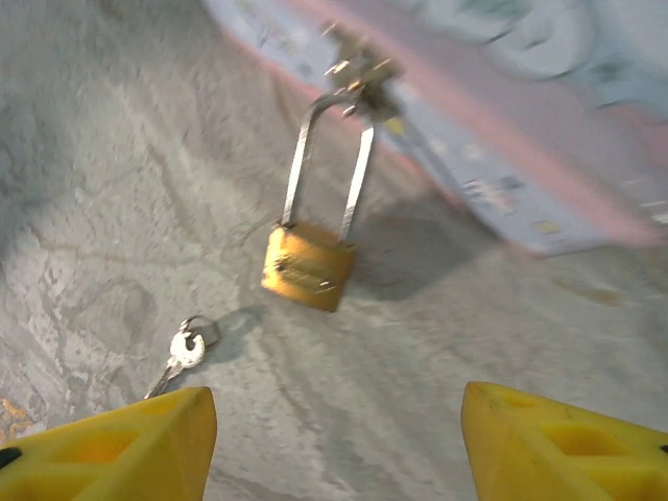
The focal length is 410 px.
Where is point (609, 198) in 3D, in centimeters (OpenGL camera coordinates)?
(5.5, 1.0, -8.1)

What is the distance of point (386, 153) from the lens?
161 millimetres

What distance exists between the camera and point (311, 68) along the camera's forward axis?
137mm

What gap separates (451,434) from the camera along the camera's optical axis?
148mm

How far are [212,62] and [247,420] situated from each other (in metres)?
0.146

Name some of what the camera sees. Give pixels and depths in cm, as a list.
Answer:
- small brass padlock (306,269): 14.1 cm
- small silver key (186,350): 15.9 cm

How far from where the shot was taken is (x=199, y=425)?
0.085 meters

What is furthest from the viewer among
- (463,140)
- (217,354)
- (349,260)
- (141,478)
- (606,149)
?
(217,354)

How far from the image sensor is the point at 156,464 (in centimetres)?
6.6

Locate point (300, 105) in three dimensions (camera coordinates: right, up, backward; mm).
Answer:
(-14, 59, -165)

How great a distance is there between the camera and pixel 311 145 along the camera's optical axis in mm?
163

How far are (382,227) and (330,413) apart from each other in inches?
2.89

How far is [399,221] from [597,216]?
0.254 feet

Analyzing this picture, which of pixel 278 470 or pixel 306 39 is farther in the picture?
pixel 278 470

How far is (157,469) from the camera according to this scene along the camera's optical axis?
0.066m

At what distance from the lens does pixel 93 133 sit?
0.565ft

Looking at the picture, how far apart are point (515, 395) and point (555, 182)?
4.6cm

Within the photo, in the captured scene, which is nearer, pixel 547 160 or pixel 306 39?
pixel 547 160
